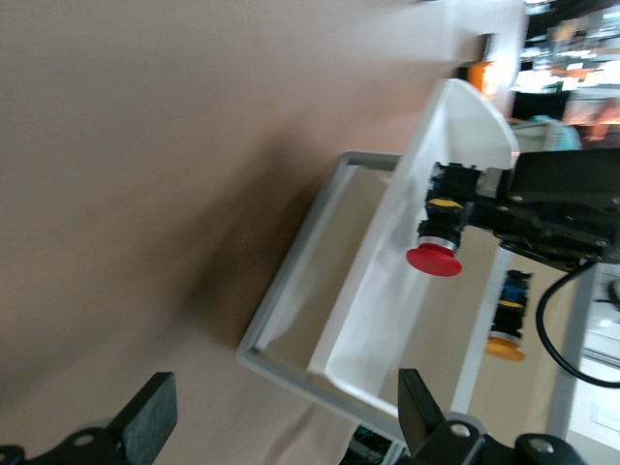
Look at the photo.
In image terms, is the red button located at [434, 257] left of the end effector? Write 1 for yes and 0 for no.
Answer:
0
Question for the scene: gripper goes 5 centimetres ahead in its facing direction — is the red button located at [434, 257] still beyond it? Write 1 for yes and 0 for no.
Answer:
1
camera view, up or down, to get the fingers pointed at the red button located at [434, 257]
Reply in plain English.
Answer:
Up, in its own frame.
